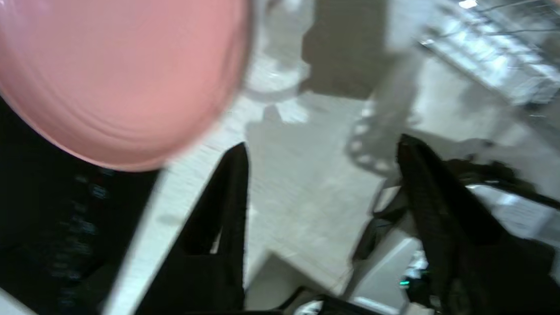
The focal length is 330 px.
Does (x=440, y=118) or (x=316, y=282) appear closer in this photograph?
(x=440, y=118)

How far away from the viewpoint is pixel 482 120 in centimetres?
92.5

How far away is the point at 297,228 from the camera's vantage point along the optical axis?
1.28 m

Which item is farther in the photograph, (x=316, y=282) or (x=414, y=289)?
(x=316, y=282)

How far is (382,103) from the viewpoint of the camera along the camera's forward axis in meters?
1.01

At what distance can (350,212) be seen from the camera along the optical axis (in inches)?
46.40

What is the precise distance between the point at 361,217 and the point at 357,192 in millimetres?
104

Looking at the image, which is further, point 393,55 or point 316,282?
point 316,282

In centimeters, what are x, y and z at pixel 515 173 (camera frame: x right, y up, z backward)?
(69.7, -4.8, -93.2)

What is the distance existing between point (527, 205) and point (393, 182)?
406 millimetres

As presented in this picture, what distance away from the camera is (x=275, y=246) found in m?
1.34

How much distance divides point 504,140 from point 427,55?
333 millimetres

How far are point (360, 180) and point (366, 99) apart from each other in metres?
0.28

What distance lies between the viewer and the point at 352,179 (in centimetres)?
113.0

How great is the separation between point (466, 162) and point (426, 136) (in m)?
0.15

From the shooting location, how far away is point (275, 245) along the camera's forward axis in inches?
52.80

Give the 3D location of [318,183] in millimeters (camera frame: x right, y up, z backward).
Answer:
(138, -95, -1178)

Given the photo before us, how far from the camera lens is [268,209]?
4.206ft

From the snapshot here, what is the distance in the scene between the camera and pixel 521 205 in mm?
728

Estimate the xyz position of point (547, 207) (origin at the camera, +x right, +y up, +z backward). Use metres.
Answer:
(0.609, -0.114, -0.710)

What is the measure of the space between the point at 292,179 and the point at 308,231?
0.23 metres
